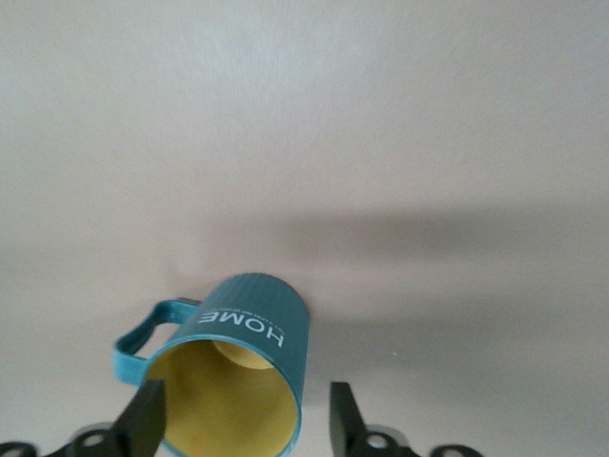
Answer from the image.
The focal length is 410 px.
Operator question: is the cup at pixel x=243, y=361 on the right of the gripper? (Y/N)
N
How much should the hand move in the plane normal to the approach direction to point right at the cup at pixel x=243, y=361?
The gripper should go 0.012 m left and 0.031 m down.
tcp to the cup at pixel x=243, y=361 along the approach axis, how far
Close to 0.119 m.
